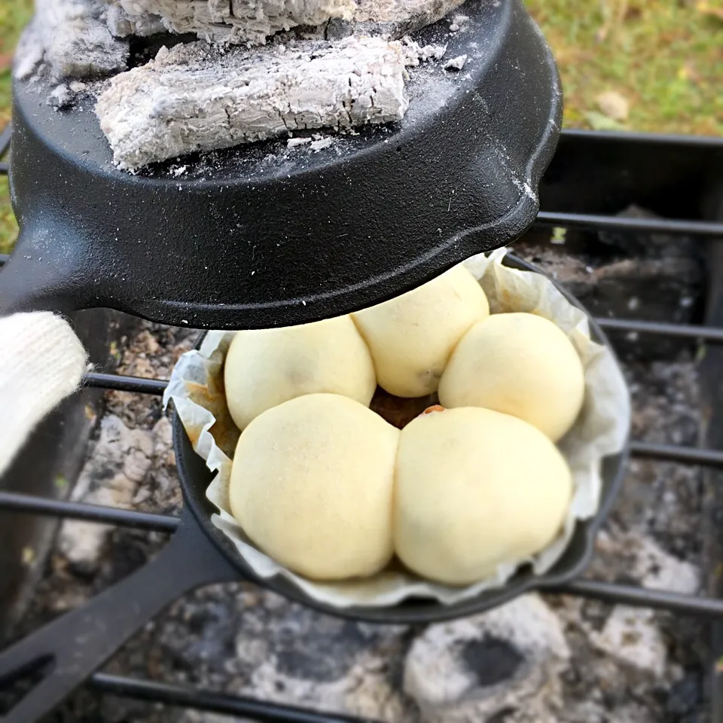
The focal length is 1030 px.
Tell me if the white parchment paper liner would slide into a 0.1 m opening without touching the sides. no
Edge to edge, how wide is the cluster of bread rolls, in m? 0.142
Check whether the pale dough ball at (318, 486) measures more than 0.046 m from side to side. yes
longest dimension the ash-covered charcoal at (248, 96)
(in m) 0.103
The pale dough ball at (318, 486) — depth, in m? 0.405
